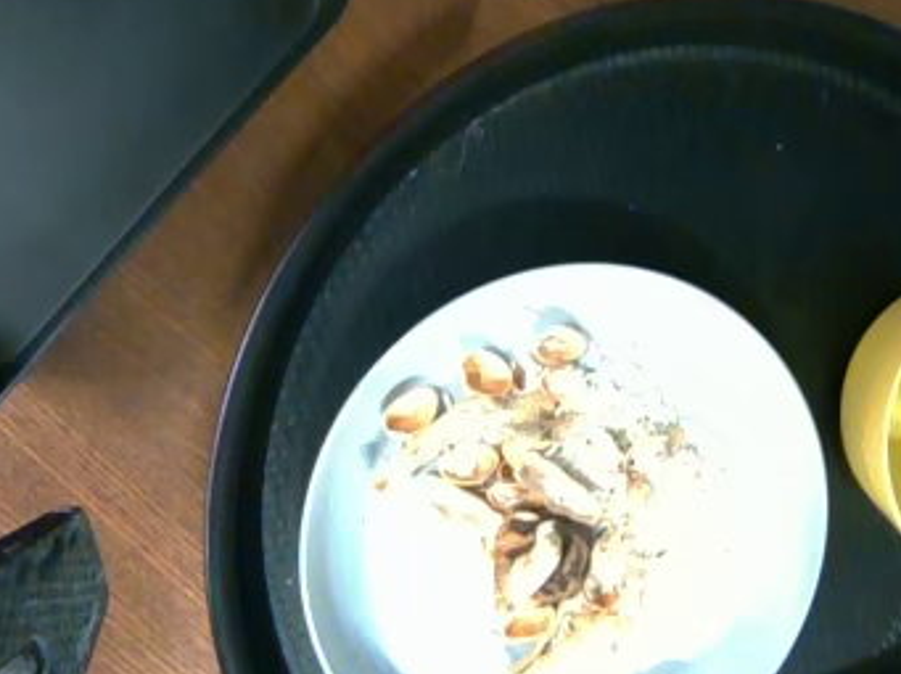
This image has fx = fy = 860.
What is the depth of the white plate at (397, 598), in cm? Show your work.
Real size: about 18.6 cm
Opposite edges: (309, 494), (825, 490)
Size in the image = sqrt((825 - 309)^2 + (494 - 490)^2) = 516 px
Depth = focal length * real size / size in the image = 860 * 18.6 / 516 = 31.0 cm
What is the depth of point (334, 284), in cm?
28.7
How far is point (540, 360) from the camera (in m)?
0.30
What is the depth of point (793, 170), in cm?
32.5
